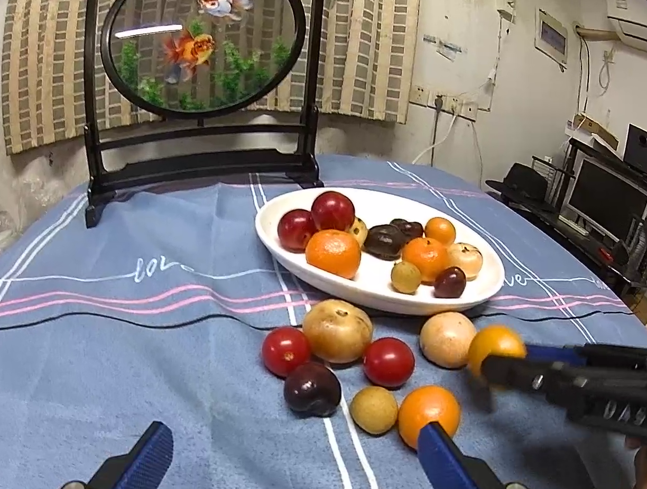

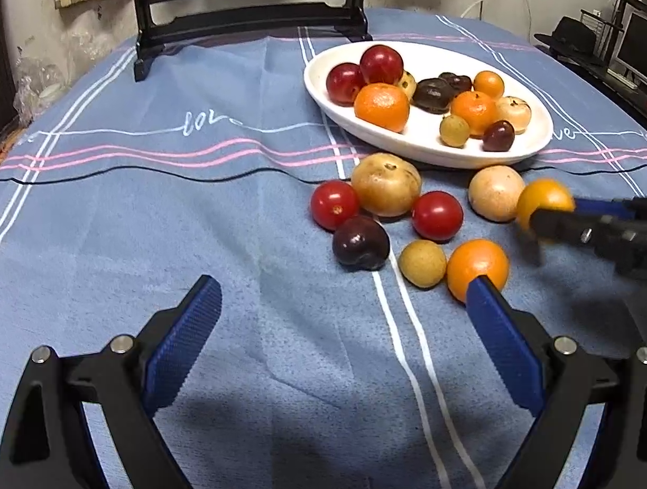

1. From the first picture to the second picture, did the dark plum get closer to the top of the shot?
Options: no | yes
yes
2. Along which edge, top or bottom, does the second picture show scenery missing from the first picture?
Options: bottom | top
bottom
